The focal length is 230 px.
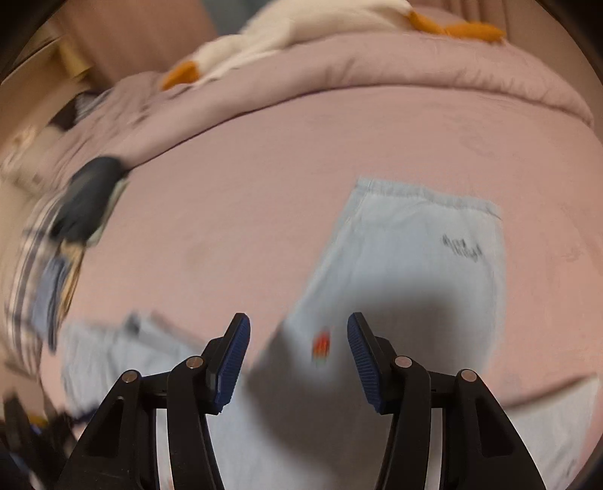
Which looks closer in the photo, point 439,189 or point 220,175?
point 439,189

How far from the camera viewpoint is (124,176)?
40.2 cm

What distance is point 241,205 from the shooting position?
0.223 meters

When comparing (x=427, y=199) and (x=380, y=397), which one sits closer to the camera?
(x=380, y=397)

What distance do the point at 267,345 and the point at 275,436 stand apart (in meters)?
0.062

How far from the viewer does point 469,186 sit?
151 mm

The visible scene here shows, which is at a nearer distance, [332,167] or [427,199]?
[427,199]

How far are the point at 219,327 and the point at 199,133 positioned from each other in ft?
1.235

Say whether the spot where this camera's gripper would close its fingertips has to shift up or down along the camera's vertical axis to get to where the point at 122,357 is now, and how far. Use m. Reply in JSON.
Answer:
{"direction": "down", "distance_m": 0.068}

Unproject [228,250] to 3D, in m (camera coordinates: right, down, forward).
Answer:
(-0.063, -0.007, 0.199)

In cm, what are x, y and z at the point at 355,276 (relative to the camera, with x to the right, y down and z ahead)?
(3.6, 1.2, 15.1)

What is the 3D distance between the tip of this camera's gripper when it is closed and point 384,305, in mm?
51

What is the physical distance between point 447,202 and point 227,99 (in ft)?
1.204

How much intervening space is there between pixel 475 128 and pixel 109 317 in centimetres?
50.2

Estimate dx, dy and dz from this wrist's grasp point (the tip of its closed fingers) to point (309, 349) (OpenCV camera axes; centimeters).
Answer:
(0.4, 1.9, 0.5)

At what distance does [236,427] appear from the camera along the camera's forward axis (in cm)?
11.8

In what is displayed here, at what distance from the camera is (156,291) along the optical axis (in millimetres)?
207

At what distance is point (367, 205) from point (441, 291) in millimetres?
87

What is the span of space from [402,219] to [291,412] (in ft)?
0.496

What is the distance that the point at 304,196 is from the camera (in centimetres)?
20.0

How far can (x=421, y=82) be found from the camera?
9.35 inches

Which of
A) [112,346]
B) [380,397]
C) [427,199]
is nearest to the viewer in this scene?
[380,397]

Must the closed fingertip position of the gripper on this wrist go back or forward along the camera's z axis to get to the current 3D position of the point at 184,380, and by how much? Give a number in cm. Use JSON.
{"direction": "back", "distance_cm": 6.7}

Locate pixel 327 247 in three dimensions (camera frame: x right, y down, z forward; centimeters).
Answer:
(1.9, -0.8, 16.9)

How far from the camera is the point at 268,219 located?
20.0 centimetres

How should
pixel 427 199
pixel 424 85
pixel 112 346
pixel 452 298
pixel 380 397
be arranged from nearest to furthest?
pixel 380 397 → pixel 452 298 → pixel 427 199 → pixel 112 346 → pixel 424 85

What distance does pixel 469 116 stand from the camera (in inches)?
7.35
